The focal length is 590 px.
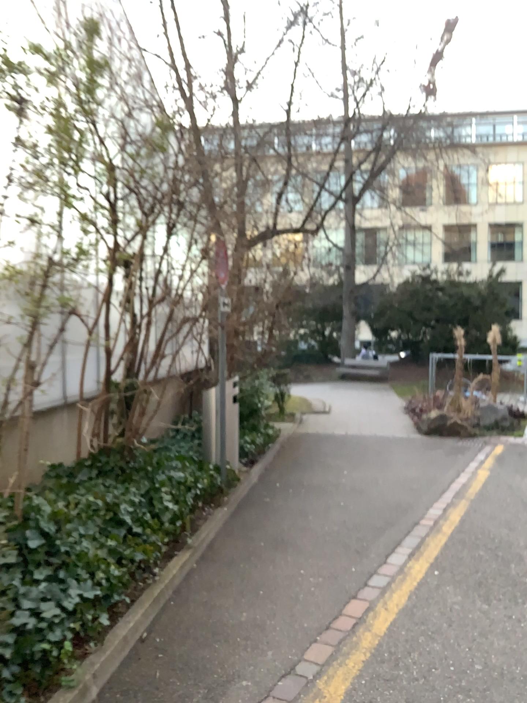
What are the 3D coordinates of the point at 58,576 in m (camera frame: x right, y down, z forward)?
(-0.94, 1.07, 2.71)

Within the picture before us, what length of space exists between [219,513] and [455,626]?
82.3 inches

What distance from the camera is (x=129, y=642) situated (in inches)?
109

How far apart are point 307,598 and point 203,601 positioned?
590mm

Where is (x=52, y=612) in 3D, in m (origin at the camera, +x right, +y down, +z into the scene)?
(-0.89, 1.14, 2.49)

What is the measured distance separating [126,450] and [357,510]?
1.95 m

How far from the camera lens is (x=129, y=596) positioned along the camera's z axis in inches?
123

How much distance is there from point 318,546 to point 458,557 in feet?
3.08

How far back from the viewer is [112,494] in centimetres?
388

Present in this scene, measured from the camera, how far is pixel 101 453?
4504mm

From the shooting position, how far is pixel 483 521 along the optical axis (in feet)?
15.1

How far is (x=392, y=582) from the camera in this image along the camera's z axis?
3578 millimetres

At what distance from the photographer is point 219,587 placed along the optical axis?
11.3 ft

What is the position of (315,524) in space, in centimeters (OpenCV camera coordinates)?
(41, 140, 456)

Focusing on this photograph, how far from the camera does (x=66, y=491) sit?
3.81 meters

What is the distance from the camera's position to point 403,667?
2.68 m
